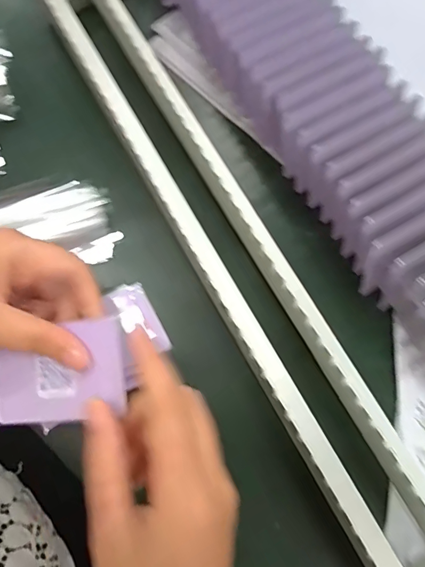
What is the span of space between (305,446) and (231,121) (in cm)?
27.4

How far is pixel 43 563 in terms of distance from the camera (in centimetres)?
35.4

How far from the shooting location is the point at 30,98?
1.084 ft

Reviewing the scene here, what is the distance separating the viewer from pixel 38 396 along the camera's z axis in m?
0.242

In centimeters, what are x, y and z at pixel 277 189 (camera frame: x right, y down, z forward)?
(5.1, -8.3, 36.1)

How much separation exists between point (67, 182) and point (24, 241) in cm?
11.2

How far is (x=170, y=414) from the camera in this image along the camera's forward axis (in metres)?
0.201

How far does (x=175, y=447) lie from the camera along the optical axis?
196 millimetres

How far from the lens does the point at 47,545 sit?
364mm

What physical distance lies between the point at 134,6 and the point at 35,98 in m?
0.140

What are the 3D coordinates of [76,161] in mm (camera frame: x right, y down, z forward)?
(-114, -102, 326)

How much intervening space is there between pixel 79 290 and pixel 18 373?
0.207ft

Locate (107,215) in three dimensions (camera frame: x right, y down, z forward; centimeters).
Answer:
(-8.7, -5.6, 32.4)

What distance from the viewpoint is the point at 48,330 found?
8.79 inches

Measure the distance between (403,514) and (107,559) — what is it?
213mm

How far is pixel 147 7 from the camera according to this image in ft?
1.210

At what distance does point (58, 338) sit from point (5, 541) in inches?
8.89

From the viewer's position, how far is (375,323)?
333 mm
